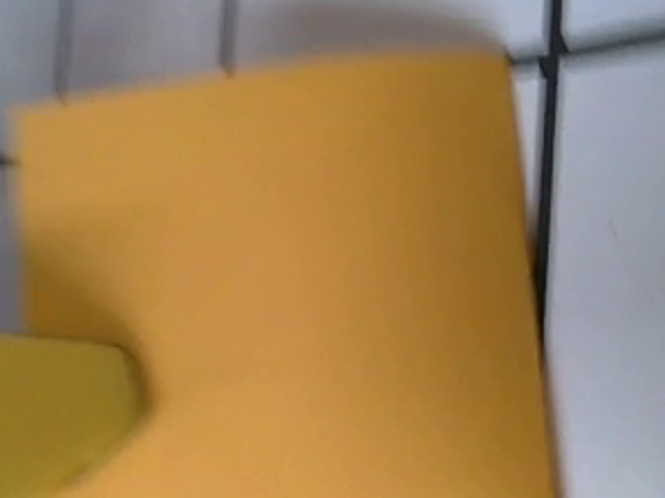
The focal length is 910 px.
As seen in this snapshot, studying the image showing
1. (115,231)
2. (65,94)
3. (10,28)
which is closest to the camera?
(115,231)

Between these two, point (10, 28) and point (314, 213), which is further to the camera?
point (10, 28)

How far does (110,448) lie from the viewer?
0.16 meters

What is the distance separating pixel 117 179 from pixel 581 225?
8.3 centimetres

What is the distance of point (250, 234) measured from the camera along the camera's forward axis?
162mm

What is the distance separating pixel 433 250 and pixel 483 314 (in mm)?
14

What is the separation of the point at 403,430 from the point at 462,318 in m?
0.02

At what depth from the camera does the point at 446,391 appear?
6.06 inches

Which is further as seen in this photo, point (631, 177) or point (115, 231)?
point (115, 231)

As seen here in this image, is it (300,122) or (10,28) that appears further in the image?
(10,28)

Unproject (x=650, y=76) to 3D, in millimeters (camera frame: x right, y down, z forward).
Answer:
(49, -27, 143)

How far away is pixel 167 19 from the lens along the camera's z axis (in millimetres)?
256

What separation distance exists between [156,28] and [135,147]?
4.10 inches

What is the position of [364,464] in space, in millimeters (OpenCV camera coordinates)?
(5, 37, 154)

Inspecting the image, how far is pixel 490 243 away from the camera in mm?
157

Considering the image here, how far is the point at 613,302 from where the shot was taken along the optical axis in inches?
5.67

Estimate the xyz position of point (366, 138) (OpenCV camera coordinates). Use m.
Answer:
(0.006, -0.019, 0.161)

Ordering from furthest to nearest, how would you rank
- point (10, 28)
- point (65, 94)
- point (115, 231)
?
point (10, 28) → point (65, 94) → point (115, 231)

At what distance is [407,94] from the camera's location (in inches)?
6.34

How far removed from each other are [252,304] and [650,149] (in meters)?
0.07

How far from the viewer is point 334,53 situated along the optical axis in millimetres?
200

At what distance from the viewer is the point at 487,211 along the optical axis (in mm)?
158

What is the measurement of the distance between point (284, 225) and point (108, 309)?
36 mm
